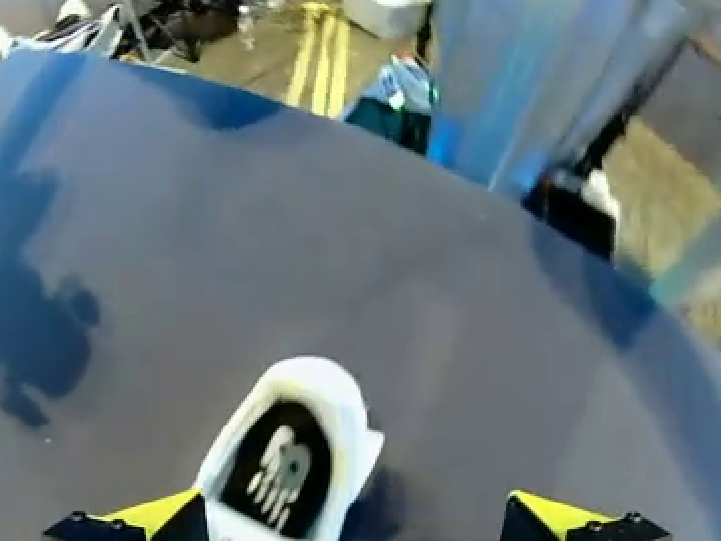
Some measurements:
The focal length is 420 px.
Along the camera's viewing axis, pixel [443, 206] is 37.4 centimetres out.
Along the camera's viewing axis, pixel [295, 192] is 37.0 centimetres out.
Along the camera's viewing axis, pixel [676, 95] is 147.6 centimetres out.
